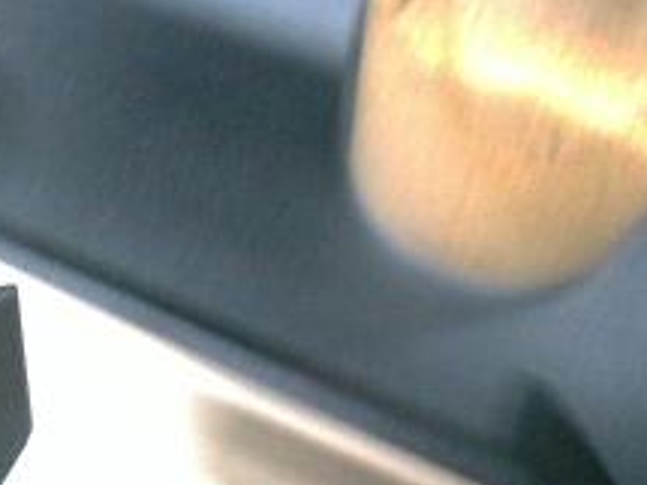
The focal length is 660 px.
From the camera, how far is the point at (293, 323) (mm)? 179mm
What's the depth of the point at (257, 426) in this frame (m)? 0.170m
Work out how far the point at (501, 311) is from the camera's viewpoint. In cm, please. 18.1cm
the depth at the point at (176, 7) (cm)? 21.1cm
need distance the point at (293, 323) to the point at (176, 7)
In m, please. 0.111m
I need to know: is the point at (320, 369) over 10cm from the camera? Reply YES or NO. YES
